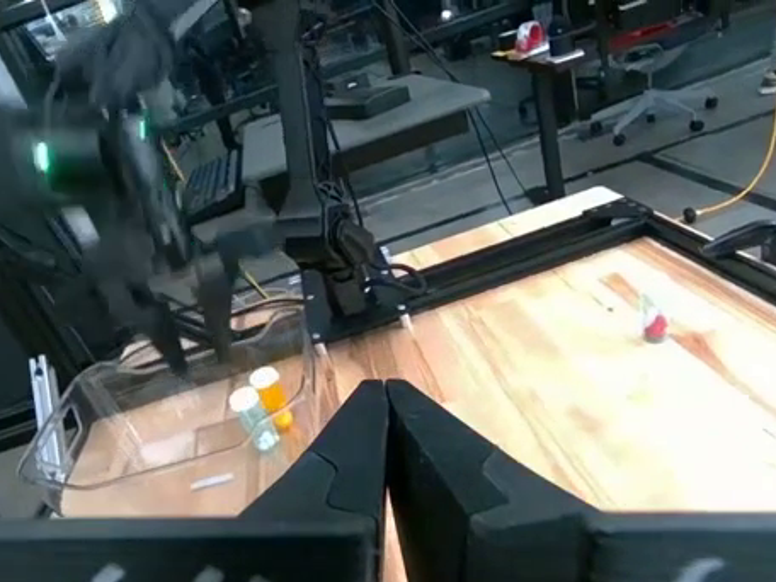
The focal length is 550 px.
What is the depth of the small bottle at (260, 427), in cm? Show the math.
Real span: about 6.5 cm
Endpoints: (238, 391), (273, 447)
Span in the image = sqrt((273 - 238)^2 + (447 - 391)^2) = 66 px
Depth = focal length * real span / span in the image = 550 * 6.5 / 66 = 54.2 cm
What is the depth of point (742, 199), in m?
2.349
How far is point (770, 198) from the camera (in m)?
2.301
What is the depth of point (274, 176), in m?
0.985
